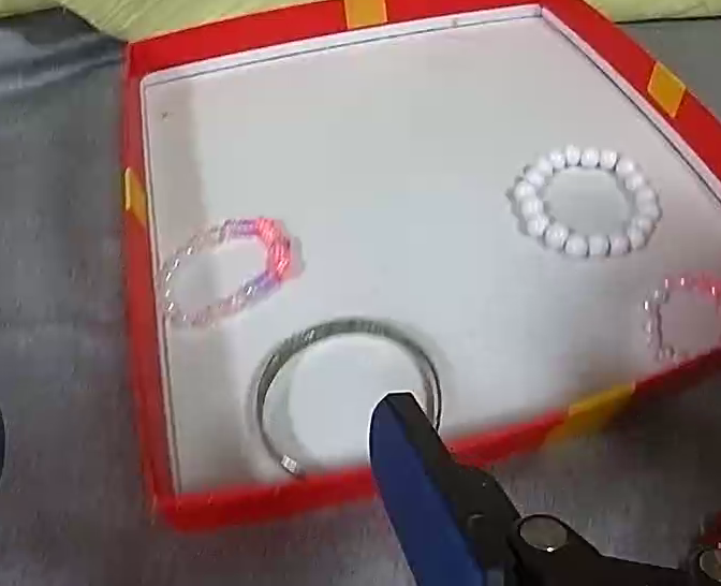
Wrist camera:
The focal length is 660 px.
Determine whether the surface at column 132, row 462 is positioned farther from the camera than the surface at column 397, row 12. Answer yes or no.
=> no
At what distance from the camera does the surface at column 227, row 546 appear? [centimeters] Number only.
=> 19
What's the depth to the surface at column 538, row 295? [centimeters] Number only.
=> 25
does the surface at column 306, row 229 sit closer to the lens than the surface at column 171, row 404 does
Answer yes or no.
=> no
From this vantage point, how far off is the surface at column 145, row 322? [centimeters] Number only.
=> 23
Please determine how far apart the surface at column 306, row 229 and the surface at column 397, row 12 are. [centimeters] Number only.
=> 17
